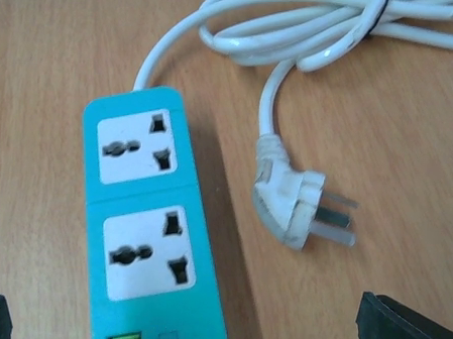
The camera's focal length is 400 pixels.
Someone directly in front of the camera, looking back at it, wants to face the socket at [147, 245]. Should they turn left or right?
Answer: right
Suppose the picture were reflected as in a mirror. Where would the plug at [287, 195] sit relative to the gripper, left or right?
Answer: left
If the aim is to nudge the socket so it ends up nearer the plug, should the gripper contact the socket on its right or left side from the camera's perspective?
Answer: left
